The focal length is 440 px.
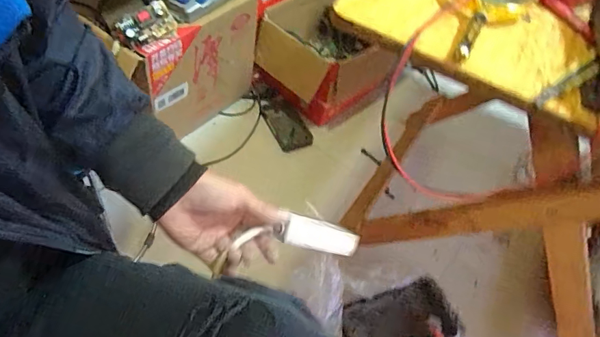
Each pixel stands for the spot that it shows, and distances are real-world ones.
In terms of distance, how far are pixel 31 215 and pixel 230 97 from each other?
0.830 m

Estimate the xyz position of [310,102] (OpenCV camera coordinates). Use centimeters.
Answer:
(2.3, -15.9, 106.1)

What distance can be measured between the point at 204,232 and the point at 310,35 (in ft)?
2.842

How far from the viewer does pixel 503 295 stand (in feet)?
2.959

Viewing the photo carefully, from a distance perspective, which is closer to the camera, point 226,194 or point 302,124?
point 226,194

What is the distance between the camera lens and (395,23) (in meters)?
0.458

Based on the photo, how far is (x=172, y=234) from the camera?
1.480ft

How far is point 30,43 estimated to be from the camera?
0.284m

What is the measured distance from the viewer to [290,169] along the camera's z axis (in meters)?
1.010

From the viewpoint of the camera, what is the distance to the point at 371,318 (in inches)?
31.22

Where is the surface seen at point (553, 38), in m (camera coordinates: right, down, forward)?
(0.264, -0.136, 0.486)

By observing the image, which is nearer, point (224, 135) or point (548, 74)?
point (548, 74)

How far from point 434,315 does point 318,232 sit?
400 mm

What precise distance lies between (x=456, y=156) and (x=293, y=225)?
69.6cm

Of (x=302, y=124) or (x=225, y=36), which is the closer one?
(x=225, y=36)

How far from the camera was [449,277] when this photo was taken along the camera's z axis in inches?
37.08

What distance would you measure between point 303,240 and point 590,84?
0.319m

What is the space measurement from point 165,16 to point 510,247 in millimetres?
823

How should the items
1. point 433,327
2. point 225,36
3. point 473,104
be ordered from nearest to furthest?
point 433,327 → point 225,36 → point 473,104

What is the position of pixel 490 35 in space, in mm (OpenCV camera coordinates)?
(200, -141, 486)

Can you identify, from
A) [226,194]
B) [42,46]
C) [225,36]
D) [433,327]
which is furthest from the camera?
[225,36]

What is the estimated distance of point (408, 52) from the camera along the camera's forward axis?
450 mm

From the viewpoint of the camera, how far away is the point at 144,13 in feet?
2.551
